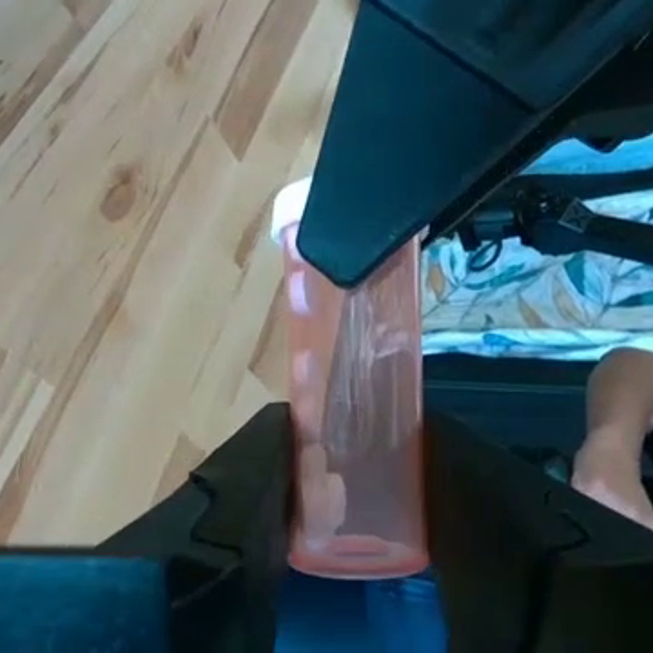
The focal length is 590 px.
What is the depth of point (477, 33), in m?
0.084
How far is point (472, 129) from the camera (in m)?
0.088
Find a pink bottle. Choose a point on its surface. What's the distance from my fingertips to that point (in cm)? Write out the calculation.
Where the fingertips would meet: at (362, 434), depth ≈ 11.0 cm
Pink bottle: at (354, 327), depth ≈ 9.9 cm
Ahead = object depth - fingertip depth = 9.9 - 11.0 = -1.1 cm
Right of the fingertips ≈ -0.2 cm
Down from the fingertips ≈ -2.0 cm
Straight-line distance = sqrt(ahead^2 + right^2 + down^2) = sqrt((-1.1)^2 + (-0.2)^2 + (-2.0)^2) = 2.3 cm
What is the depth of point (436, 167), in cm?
9.1
